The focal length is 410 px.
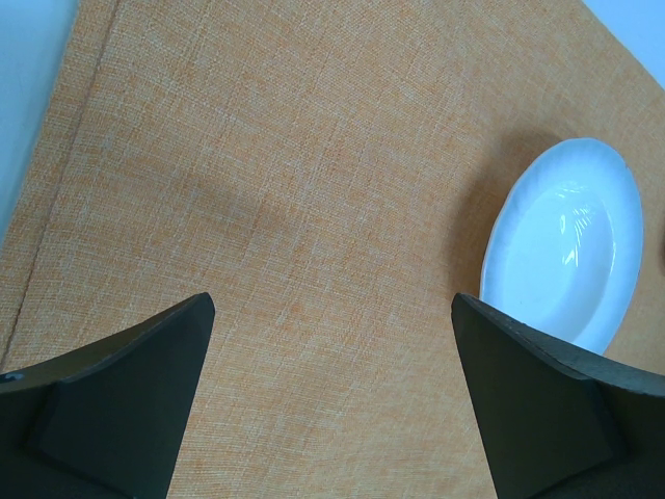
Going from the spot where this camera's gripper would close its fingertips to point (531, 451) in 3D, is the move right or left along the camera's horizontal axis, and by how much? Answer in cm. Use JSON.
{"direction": "right", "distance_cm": 4.7}

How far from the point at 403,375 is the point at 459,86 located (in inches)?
7.27

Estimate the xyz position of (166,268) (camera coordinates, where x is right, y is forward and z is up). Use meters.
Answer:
(-0.072, 0.182, -0.025)

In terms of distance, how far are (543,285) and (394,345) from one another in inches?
5.34

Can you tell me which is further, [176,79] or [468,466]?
[468,466]

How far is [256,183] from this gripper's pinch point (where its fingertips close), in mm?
68

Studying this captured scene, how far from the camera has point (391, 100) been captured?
232mm

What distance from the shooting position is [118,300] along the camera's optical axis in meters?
0.173

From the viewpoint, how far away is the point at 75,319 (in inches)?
6.52

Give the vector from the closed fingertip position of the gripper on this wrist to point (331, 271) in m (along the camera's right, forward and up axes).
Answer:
(0.004, 0.073, -0.014)

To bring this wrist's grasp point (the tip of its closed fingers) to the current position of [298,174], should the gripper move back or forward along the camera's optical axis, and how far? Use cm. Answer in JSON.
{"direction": "forward", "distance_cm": 6.0}

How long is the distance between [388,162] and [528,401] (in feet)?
0.538

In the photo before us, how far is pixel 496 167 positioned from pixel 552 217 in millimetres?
62

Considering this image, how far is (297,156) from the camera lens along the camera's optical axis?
0.685 feet

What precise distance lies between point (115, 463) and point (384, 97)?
20.5 centimetres

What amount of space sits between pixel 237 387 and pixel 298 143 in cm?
12.9

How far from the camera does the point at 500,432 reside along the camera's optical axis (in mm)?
102

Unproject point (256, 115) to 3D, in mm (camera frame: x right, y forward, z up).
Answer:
(-34, 197, 46)

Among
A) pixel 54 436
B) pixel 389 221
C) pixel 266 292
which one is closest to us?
pixel 54 436

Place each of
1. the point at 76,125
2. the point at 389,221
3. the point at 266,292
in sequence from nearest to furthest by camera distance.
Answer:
the point at 76,125 → the point at 266,292 → the point at 389,221

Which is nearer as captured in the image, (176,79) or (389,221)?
(176,79)

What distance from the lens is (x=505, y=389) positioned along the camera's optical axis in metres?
0.100

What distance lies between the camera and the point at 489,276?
249 mm

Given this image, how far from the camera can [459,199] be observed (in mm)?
263

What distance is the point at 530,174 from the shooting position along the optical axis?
251 millimetres

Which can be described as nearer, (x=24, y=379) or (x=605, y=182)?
(x=24, y=379)

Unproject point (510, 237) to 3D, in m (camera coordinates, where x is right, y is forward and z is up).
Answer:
(0.117, 0.256, -0.016)
